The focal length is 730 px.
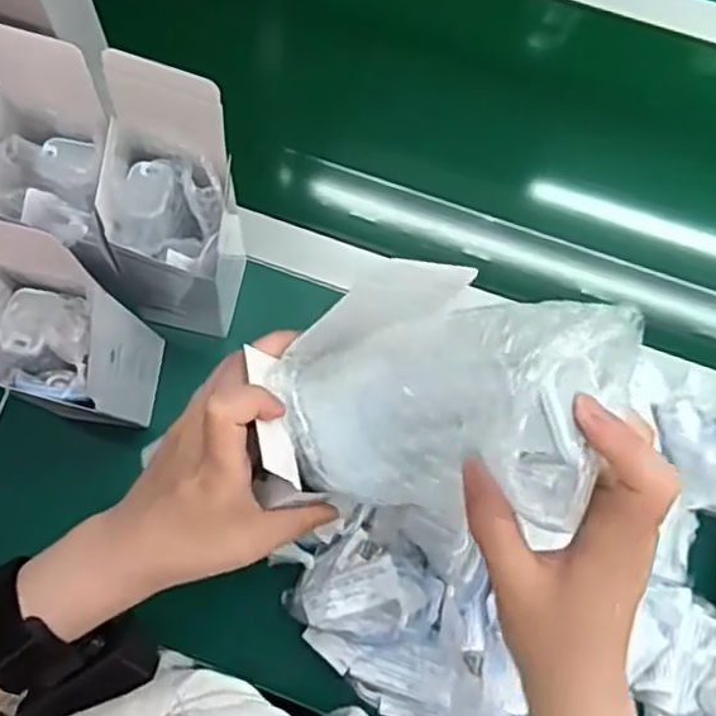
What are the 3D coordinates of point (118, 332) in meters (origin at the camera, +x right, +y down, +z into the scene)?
(-0.148, -0.017, 0.432)

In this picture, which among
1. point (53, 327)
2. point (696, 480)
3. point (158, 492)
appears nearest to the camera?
point (158, 492)

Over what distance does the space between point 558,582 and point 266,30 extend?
0.736 meters

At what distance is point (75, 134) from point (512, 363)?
32.2 cm

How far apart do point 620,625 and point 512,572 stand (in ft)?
0.147

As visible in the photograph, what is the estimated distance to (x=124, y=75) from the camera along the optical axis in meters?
0.370

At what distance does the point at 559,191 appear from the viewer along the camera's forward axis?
1043 mm

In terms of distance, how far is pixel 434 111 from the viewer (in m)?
0.981

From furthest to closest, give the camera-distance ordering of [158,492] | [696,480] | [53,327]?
[696,480]
[53,327]
[158,492]

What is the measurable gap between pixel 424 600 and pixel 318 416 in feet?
0.740

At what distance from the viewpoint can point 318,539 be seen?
0.553 m

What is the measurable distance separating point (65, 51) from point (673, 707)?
0.561 meters

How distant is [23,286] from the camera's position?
0.413m

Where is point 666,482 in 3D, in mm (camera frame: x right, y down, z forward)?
(105, 42, 270)

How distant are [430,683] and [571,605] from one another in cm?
26.5

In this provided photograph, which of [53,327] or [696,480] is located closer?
[53,327]

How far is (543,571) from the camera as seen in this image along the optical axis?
29.2 centimetres

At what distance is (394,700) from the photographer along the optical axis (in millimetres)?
535

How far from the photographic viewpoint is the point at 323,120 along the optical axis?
1.001 meters

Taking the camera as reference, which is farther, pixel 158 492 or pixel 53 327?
pixel 53 327

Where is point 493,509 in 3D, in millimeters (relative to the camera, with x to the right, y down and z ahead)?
(50, 56, 291)

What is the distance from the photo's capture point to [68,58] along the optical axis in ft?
1.182
